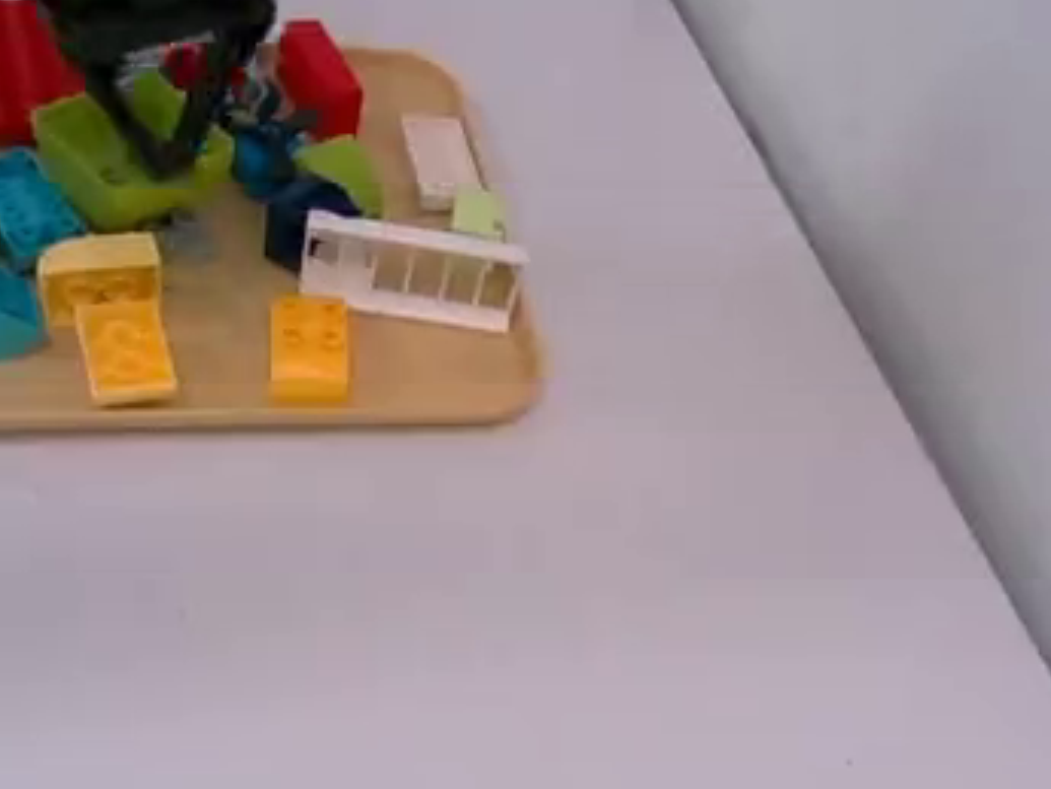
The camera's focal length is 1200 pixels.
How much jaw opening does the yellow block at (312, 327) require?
Width-wise, the yellow block at (312, 327) comes in at 0.031m.
